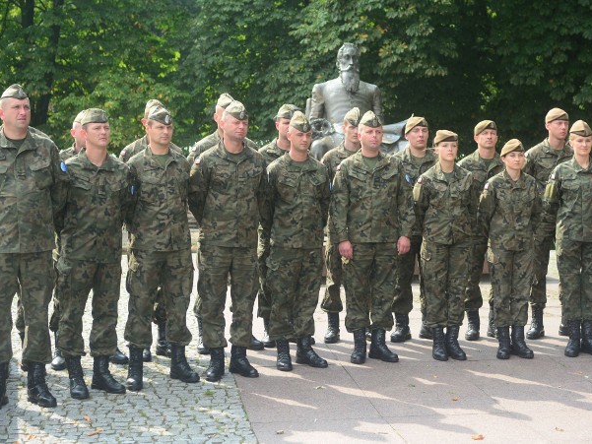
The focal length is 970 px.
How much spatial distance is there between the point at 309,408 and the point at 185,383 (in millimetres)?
1163

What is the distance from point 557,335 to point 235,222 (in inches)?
151

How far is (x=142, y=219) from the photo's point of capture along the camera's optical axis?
25.4 ft

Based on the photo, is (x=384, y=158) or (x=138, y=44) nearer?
(x=384, y=158)

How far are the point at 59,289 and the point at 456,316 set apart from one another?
352cm

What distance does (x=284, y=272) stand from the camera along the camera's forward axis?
27.5 feet

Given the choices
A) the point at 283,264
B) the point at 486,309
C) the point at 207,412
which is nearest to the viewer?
the point at 207,412

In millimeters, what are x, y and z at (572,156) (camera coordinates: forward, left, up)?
(9925, -2839, 677)

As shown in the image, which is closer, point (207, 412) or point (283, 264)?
point (207, 412)

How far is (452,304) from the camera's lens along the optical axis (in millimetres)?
8779

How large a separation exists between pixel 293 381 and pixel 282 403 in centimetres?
63

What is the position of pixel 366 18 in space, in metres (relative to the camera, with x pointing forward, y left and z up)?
(21.67, -1.59, 4.56)

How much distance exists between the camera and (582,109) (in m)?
21.1

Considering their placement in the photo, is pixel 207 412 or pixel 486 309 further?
pixel 486 309

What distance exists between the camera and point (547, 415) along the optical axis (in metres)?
7.08

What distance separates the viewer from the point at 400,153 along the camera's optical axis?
9.93 m

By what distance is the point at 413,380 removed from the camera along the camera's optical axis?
8.05 meters

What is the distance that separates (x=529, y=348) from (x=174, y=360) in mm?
3326

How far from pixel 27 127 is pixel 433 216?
12.1 feet

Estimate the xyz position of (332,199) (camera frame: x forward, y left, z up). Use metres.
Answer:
(8.61, -0.32, 0.20)

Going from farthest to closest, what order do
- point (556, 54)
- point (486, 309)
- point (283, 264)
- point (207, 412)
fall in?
point (556, 54), point (486, 309), point (283, 264), point (207, 412)

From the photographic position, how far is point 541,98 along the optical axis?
2218cm

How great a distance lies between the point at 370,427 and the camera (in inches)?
268
